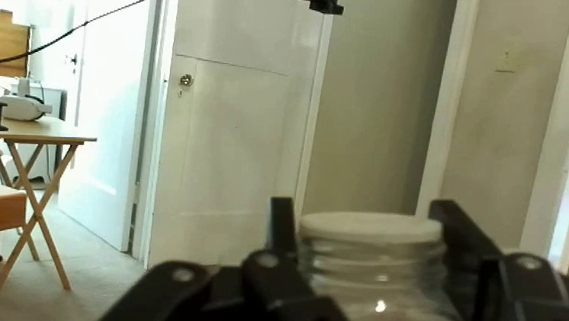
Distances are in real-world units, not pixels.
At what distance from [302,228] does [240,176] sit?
288.5cm

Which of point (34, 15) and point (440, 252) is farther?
point (34, 15)

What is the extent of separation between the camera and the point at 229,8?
9.210ft

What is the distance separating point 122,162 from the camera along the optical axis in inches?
117.55

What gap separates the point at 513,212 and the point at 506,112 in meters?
0.406

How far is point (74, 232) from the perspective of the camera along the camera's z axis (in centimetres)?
315.8

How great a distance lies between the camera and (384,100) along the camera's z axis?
3.653 meters

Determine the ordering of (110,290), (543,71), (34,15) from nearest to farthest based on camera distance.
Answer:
1. (543,71)
2. (110,290)
3. (34,15)

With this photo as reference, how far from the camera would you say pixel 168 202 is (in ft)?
9.156

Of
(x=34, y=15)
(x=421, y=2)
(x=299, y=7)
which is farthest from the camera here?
(x=421, y=2)

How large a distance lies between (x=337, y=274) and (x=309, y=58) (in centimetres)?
308.9

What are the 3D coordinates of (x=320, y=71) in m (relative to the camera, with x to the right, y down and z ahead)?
(0.205, -0.513, 3.258)

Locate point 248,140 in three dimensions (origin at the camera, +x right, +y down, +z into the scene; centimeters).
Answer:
(-19.9, -10.9, 301.7)

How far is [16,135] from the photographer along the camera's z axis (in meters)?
2.195

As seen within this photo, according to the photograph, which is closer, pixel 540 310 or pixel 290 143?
pixel 540 310

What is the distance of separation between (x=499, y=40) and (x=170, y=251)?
1.827m

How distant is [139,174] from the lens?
9.589ft

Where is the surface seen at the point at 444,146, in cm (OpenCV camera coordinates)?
(70.4, -6.2, 251.7)

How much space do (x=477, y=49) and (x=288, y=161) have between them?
1.207 m

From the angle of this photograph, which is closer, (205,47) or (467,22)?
(467,22)

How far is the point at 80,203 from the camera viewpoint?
11.003 feet

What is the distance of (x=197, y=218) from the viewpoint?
290.5 cm

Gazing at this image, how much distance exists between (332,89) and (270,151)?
1.920 ft
